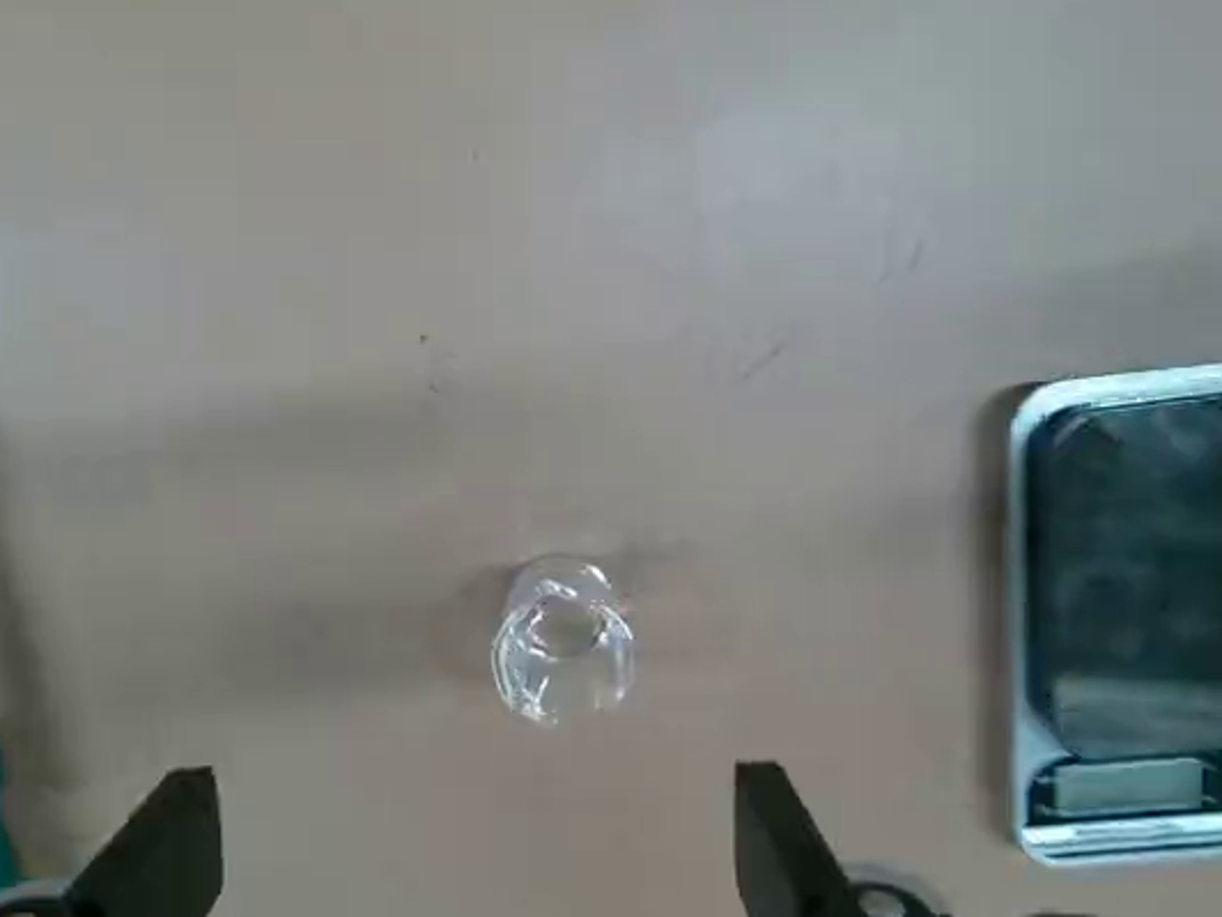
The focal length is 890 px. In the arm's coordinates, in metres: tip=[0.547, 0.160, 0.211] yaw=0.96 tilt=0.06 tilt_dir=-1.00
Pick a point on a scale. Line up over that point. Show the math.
Scale: at (1149, 619)
Spot straight below the gripper: (525, 509)
Offset right in the picture ~ 0.239 m
Offset up in the picture ~ -0.039 m
Picture right, in the arm's axes = (cos(yaw), sin(yaw)) = (cos(0.96), sin(0.96)) = (0.574, 0.819)
Picture up, in the arm's axes = (-sin(yaw), cos(yaw)) = (-0.819, 0.574)
Move = offset right * picture right + offset up * picture up = 0.239 * (0.574, 0.819) + (-0.039) * (-0.819, 0.574) = (0.169, 0.173) m
Target = tip + move = (0.547, 0.160) + (0.169, 0.173) = (0.716, 0.333) m
Length of the move = sqrt(0.169**2 + 0.173**2) = 0.242 m
Lined up before moving (within 0.02 m)? 0.242 >= 0.02, so no
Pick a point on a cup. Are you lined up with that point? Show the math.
Cup: at (563, 637)
Spot straight below the gripper: (525, 509)
Offset right in the picture ~ 0.015 m
Offset up in the picture ~ -0.054 m
Picture right, in the arm's axes = (cos(yaw), sin(yaw)) = (cos(0.96), sin(0.96)) = (0.574, 0.819)
Picture up, in the arm's axes = (-sin(yaw), cos(yaw)) = (-0.819, 0.574)
Move = offset right * picture right + offset up * picture up = 0.015 * (0.574, 0.819) + (-0.054) * (-0.819, 0.574) = (0.053, -0.019) m
Target = tip + move = (0.547, 0.160) + (0.053, -0.019) = (0.600, 0.141) m
Length of the move = sqrt(0.053**2 + (-0.019)**2) = 0.056 m
Lined up (within 0.02 m)? 0.056 >= 0.02, so no
